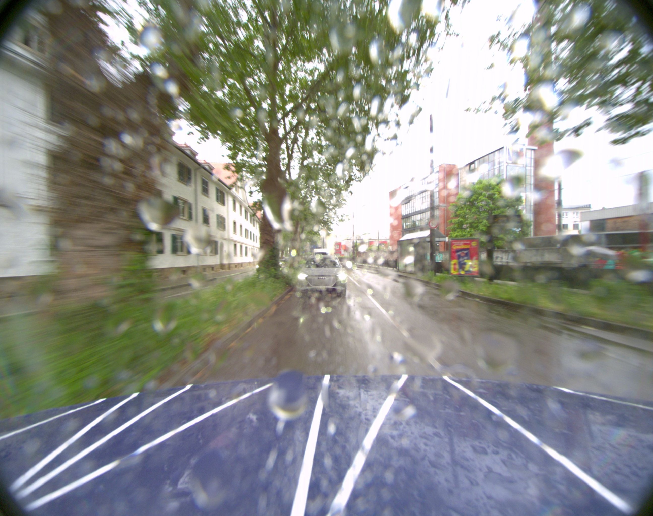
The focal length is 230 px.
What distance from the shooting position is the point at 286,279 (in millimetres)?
10988

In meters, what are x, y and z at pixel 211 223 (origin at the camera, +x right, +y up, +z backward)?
(-11.91, 3.81, -23.55)

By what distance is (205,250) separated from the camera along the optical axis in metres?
22.4

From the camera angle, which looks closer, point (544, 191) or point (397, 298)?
point (397, 298)

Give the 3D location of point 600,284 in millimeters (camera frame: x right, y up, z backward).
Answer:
(8351, -715, -7013)

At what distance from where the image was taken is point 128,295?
10.2ft

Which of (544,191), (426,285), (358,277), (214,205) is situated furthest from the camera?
(544,191)

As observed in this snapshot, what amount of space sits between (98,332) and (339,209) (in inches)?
879

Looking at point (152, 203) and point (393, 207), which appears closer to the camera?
point (152, 203)

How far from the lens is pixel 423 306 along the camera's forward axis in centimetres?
770

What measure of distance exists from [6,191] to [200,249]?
12070mm

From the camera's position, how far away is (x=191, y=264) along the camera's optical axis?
64.2ft

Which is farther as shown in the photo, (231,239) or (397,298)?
(231,239)

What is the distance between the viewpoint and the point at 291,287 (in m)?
10.8

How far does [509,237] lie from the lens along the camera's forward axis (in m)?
30.2

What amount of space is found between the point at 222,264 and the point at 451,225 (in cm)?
3809

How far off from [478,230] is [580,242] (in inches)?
684

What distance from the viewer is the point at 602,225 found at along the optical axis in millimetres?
20091

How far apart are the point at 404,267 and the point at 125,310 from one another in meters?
18.3

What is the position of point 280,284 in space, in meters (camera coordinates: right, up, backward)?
(-2.04, -1.02, -9.94)

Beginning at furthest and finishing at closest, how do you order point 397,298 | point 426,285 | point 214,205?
point 214,205
point 426,285
point 397,298

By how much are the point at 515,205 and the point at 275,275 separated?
3406 cm

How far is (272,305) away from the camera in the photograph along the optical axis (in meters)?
7.38
